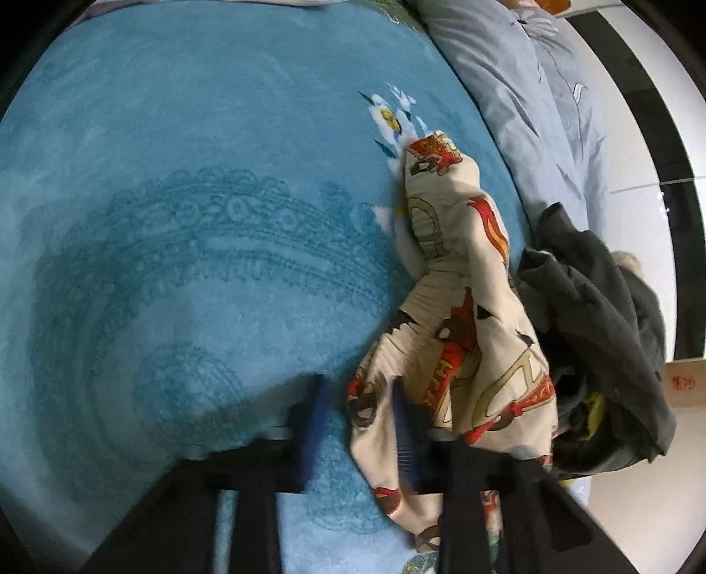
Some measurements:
camera-nearest of the surface at (287, 532) and the surface at (562, 192): the surface at (287, 532)
dist the surface at (287, 532) to the surface at (562, 192): 55.6 centimetres
measured distance the surface at (379, 299) to the surface at (163, 295): 10.4 centimetres
the surface at (238, 403) distance to camera: 9.7 centimetres
distance from camera to the surface at (325, 242): 12.8 centimetres
